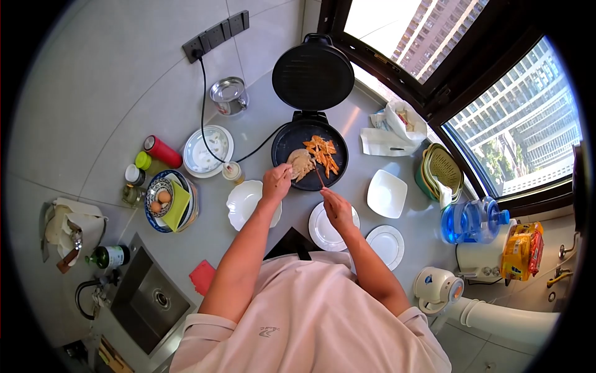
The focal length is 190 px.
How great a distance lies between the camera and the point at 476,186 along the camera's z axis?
54.4 centimetres

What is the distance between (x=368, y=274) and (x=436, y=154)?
62.9 cm

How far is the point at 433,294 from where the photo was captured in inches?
20.24

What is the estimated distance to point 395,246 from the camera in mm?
665

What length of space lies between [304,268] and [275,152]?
41.8 centimetres

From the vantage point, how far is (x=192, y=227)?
63.3cm

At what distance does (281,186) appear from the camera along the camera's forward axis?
0.525m

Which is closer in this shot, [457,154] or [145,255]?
[457,154]

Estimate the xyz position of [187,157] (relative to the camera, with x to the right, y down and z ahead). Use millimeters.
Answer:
(-434, -122, 665)

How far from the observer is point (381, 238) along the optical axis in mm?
678

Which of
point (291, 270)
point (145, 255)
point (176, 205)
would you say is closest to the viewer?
point (291, 270)

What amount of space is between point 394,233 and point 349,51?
2.726 ft

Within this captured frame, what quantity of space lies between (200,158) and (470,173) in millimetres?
1128

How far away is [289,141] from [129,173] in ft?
2.015

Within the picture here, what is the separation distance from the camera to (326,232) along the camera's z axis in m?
0.672

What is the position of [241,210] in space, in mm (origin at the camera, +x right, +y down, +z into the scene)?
(-188, 73, 622)

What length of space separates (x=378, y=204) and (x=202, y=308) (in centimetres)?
64.3

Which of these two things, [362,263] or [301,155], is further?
[301,155]

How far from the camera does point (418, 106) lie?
0.664 meters

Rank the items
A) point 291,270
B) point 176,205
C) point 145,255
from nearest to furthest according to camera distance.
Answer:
point 291,270 < point 176,205 < point 145,255

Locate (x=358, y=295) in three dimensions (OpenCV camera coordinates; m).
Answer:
(0.136, 0.233, 0.354)

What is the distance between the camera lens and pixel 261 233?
0.436 meters

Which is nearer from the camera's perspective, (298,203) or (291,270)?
(291,270)
